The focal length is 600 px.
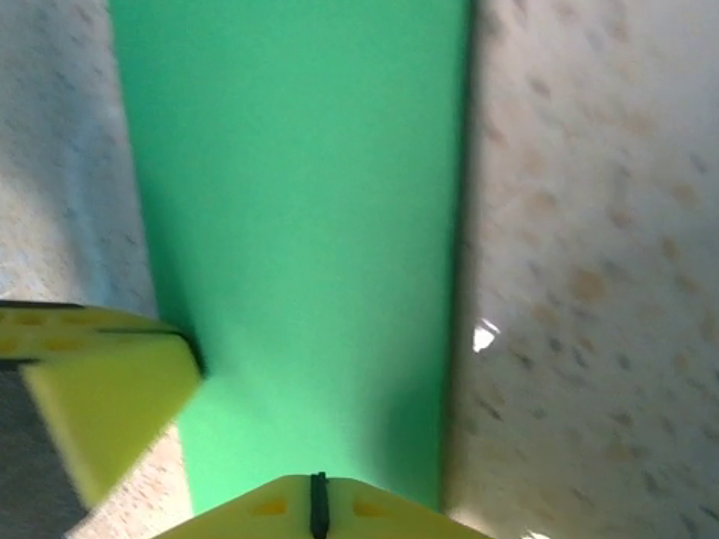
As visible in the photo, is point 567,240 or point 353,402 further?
point 353,402

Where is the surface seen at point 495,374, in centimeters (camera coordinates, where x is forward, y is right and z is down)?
(8.2, 1.8, 1.4)

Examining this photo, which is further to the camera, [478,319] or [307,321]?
[307,321]

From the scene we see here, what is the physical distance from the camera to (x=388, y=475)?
0.105 m

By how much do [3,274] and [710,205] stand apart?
30.9 cm

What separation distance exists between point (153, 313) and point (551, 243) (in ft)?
0.396

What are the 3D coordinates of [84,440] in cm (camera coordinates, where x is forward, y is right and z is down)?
(11.8, -5.7, 3.5)

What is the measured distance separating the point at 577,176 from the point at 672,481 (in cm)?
3.6

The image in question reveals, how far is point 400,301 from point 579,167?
34mm

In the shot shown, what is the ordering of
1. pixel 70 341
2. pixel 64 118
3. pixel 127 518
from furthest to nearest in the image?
pixel 127 518 > pixel 64 118 > pixel 70 341

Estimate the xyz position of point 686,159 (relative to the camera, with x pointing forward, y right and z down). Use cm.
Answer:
(5.8, 3.0, -1.0)

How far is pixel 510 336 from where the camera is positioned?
0.078m

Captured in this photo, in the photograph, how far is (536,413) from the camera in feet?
0.258

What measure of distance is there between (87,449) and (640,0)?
11.9 cm

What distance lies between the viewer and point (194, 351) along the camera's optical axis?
148mm

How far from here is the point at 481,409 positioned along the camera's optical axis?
8.5cm

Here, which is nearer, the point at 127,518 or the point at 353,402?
the point at 353,402

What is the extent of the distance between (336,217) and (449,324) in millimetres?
25

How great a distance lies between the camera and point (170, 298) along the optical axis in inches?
5.82

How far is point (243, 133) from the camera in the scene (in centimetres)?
10.6

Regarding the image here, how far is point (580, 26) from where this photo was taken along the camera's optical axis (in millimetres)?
61

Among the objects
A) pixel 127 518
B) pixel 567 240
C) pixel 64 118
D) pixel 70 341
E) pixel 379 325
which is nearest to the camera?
pixel 567 240

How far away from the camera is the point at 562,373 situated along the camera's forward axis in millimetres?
74
